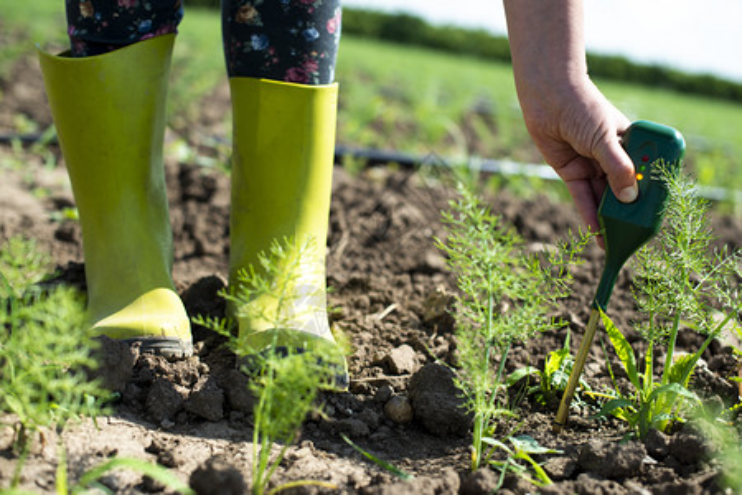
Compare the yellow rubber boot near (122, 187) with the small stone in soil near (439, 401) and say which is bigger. The yellow rubber boot
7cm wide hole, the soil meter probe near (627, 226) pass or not Yes
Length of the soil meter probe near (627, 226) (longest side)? 27.9cm
